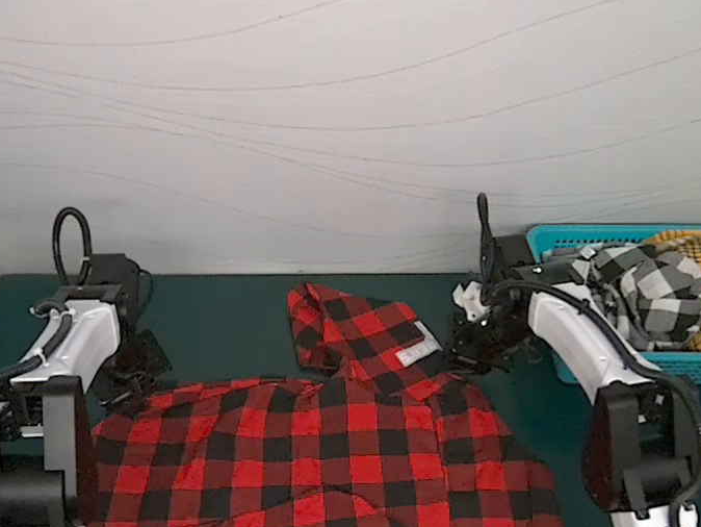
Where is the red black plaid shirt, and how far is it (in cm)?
(366, 475), 100.3 cm
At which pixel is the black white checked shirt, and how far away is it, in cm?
(667, 289), 107.0 cm
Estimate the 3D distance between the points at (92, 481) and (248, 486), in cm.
34.0
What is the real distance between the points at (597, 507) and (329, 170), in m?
0.62
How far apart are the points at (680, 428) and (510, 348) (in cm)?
29.3
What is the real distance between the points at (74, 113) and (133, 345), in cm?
36.7
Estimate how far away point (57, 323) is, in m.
0.75
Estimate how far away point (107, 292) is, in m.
0.82
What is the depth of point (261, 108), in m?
1.05
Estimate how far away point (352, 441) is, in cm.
104.3
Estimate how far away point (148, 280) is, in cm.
95.8
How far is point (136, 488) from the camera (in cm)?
99.6
